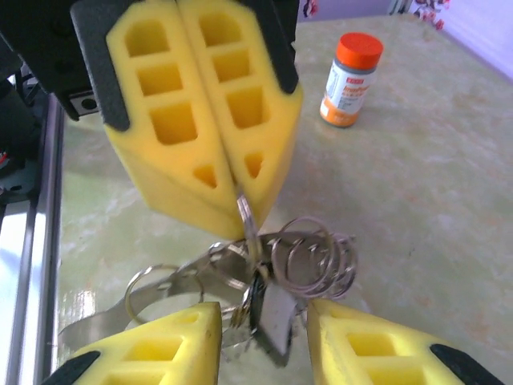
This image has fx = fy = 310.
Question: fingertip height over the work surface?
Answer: The tool tip's height over the work surface is 7.3 inches.

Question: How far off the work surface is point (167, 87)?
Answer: Relative to the work surface, the height of point (167, 87) is 9.1 inches.

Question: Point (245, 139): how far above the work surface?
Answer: Point (245, 139) is 8.9 inches above the work surface.

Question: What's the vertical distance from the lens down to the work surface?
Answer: The camera is 11.0 inches above the work surface.

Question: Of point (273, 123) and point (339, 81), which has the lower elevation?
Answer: Of point (273, 123) and point (339, 81), point (339, 81) is lower.

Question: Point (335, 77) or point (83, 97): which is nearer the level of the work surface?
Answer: Of point (335, 77) and point (83, 97), point (335, 77) is lower.

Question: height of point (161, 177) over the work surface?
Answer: Point (161, 177) is 8.7 inches above the work surface.

